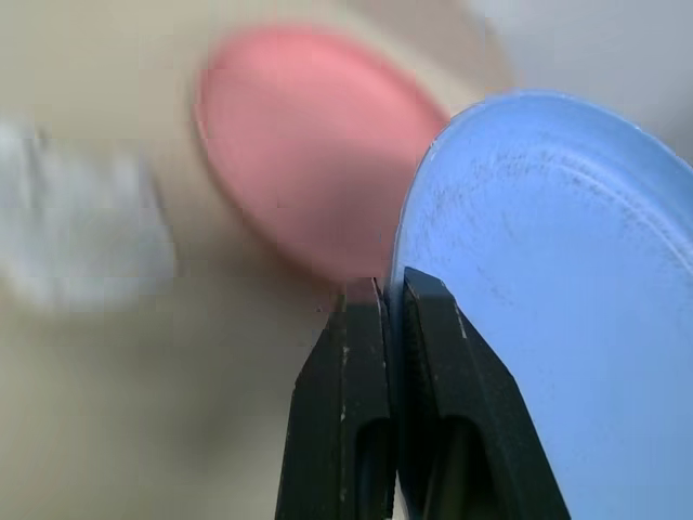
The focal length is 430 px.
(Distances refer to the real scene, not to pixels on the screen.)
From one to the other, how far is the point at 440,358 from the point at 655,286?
16.5cm

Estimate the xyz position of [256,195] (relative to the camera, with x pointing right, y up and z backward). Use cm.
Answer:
(-4.5, 3.3, -22.5)

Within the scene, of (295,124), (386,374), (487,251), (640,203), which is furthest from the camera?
(295,124)

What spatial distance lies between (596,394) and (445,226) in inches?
2.80

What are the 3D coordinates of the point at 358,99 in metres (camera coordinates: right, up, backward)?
(0.013, 0.127, -0.344)

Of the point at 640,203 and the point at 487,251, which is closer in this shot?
the point at 487,251

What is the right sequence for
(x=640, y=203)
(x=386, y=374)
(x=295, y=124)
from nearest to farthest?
(x=386, y=374)
(x=640, y=203)
(x=295, y=124)

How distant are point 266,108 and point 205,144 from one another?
52 mm

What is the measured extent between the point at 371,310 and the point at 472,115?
98 mm

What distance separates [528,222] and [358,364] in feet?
0.372

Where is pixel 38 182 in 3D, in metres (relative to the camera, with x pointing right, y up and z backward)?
(-0.128, 0.032, -0.180)

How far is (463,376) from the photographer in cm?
6.4

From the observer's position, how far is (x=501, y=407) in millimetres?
62

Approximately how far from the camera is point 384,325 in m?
0.075

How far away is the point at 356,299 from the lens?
0.260ft

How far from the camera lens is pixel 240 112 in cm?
25.2

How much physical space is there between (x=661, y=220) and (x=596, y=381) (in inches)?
4.03

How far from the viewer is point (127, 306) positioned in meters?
0.176

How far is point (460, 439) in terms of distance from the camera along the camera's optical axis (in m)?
0.060

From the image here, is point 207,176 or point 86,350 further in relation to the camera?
point 207,176

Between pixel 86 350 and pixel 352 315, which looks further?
pixel 86 350

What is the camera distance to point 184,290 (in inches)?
7.45

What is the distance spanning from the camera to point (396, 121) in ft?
1.175
